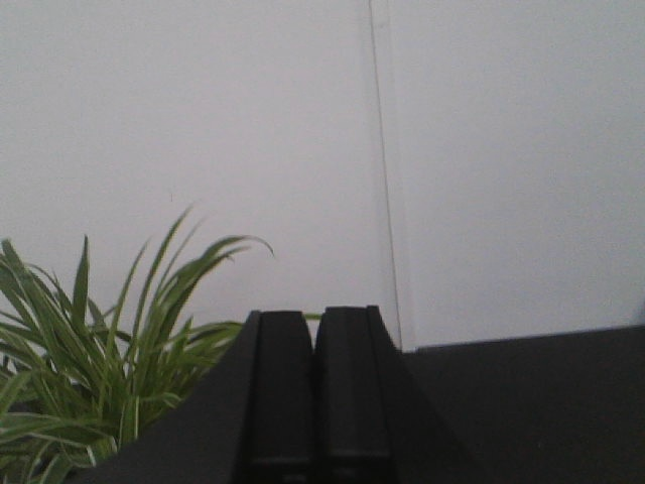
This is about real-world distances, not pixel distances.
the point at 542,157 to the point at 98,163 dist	724 millimetres.
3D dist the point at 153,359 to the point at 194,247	358 millimetres.
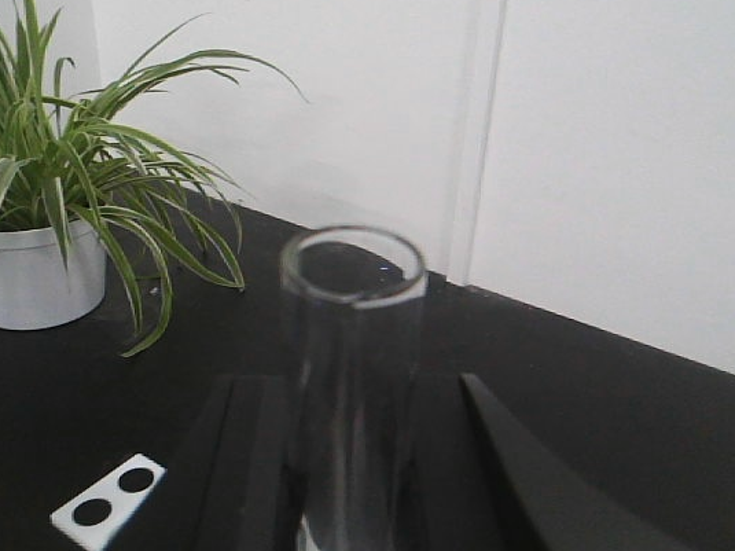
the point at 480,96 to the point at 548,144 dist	100 millimetres.
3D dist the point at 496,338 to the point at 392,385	728 millimetres.
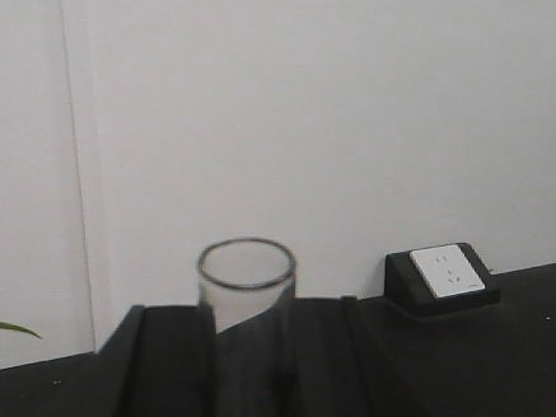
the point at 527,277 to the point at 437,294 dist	220 millimetres.
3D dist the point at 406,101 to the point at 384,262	249 millimetres.
